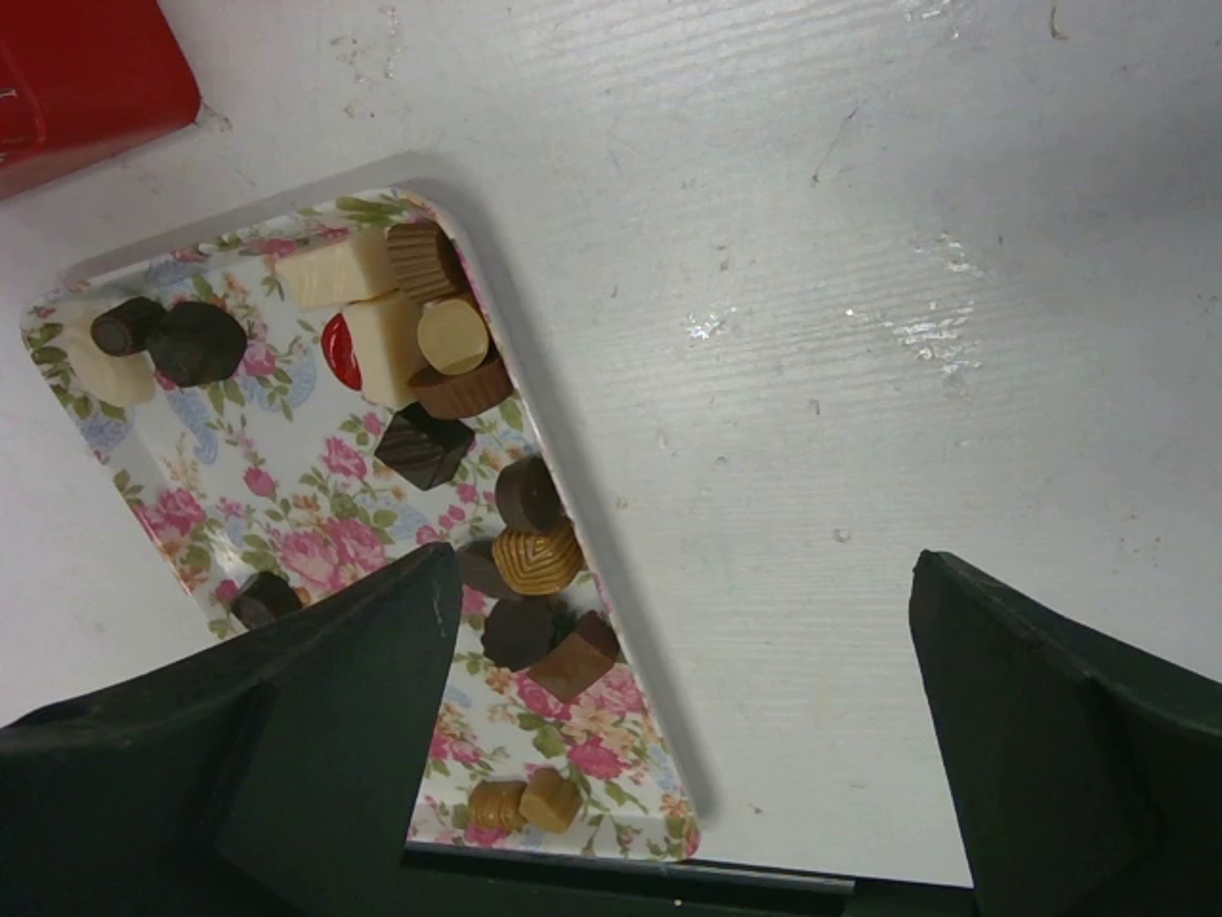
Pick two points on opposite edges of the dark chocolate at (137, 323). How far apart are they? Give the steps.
Physical size ≈ 2.8 cm
Edges: (95, 345), (165, 310)
Apparent size = sqrt((165 - 95)^2 + (345 - 310)^2) = 78 px
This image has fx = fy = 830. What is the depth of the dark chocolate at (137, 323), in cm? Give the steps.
Distance from the camera = focal length * physical size / apparent size = 830 * 2.8 / 78 = 29.8 cm
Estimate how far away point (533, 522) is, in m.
0.282
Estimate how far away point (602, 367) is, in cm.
27.1
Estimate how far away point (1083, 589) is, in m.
0.258
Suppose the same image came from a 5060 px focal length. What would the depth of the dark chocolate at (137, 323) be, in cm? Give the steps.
Distance from the camera = focal length * physical size / apparent size = 5060 * 2.8 / 78 = 181.6 cm
